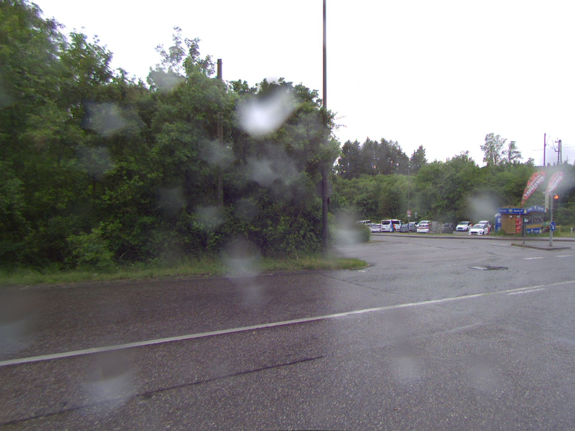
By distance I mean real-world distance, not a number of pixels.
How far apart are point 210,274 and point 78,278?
275 cm

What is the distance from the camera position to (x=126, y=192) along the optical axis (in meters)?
9.34

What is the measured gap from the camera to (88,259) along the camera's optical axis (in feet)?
31.2

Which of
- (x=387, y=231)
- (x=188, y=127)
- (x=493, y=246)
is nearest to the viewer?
(x=188, y=127)

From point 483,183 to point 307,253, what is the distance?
63.0m

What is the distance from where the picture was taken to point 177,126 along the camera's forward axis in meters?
9.10

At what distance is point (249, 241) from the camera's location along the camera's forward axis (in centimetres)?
1140

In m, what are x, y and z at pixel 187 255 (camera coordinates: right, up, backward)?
(-2.81, -1.08, -10.22)

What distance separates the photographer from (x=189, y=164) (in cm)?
934

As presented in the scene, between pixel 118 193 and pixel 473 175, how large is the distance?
63.6m

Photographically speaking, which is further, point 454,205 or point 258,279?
point 454,205

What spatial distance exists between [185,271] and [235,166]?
4.78 metres

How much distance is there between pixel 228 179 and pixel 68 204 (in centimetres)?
433

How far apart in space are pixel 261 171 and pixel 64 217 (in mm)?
5251

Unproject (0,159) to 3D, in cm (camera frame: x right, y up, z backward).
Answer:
(-652, 122, -855)

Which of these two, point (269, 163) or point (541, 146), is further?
point (541, 146)

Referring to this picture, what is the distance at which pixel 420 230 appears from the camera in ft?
142

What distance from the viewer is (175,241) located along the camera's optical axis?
10435mm

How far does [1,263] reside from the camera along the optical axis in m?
8.63

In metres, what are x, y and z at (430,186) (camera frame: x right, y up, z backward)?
(28.04, 5.35, -67.58)

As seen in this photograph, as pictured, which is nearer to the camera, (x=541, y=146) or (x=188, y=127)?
(x=188, y=127)

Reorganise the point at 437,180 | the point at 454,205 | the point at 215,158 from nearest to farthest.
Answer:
the point at 215,158
the point at 454,205
the point at 437,180

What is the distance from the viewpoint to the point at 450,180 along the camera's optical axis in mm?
61926
